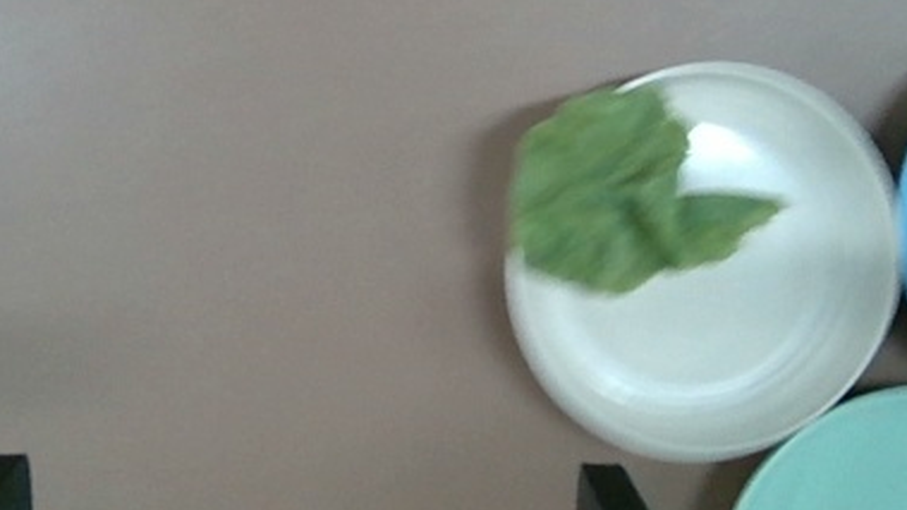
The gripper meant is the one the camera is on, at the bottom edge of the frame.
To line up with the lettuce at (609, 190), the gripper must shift right.
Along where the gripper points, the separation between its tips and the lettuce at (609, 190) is 30.1 centimeters.
